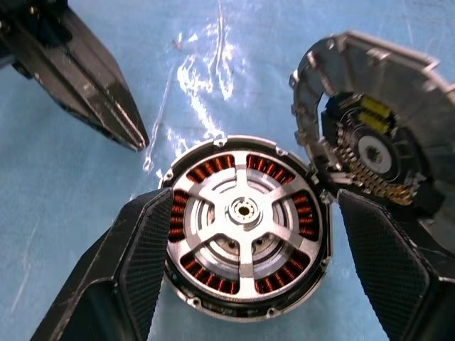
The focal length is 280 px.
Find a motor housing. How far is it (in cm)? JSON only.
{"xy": [285, 307], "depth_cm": 12.8}
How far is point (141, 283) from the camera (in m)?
0.071
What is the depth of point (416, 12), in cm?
27.7
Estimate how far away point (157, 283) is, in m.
0.084
